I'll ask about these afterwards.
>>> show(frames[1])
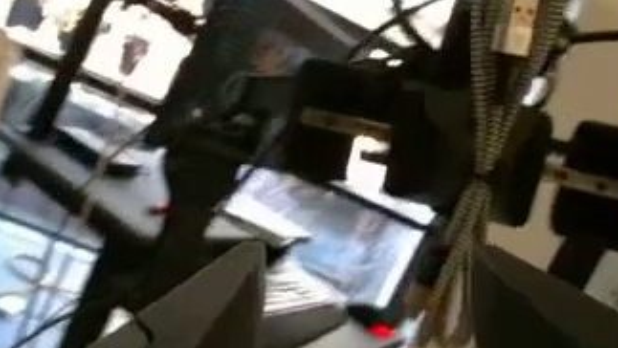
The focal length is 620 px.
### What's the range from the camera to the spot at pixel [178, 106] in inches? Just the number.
42.0

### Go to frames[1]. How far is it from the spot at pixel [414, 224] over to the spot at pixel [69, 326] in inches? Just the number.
114.8

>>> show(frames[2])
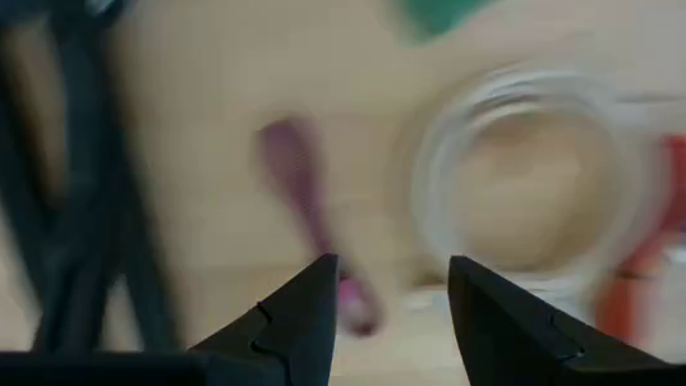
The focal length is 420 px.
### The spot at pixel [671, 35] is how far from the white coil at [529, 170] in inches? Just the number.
4.0

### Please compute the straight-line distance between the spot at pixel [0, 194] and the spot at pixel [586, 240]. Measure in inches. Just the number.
13.7

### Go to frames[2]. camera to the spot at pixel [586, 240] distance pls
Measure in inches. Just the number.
10.4

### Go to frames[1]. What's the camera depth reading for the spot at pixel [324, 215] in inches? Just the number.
144.9

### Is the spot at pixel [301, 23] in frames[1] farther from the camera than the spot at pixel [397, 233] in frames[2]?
yes

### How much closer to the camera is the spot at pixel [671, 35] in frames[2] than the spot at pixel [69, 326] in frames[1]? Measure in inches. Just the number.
33.5

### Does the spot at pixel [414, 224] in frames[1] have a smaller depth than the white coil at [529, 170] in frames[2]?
no

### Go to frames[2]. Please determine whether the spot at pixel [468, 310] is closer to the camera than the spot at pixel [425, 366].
yes

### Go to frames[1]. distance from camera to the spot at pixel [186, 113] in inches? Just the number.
42.1

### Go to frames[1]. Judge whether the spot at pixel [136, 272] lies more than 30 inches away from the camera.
yes

